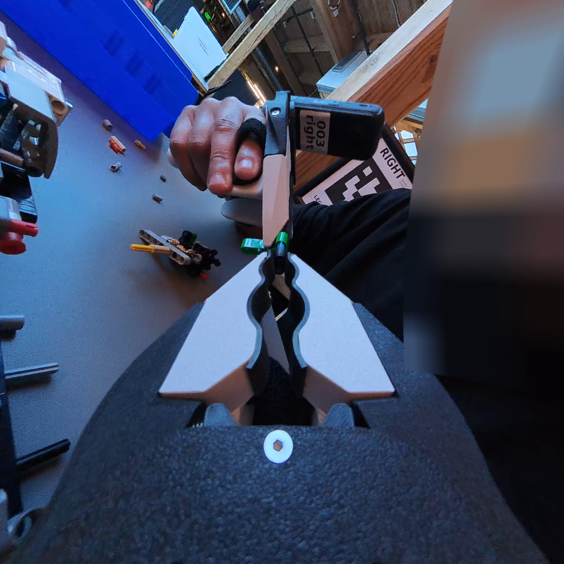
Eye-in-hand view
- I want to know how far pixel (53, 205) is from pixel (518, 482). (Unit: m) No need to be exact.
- 0.41 m
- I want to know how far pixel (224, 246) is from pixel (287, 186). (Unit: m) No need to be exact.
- 0.20 m
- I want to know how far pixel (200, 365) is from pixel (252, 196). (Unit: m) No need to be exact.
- 0.13 m
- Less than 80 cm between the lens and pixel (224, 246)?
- yes
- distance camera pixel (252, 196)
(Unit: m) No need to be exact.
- 0.17 m
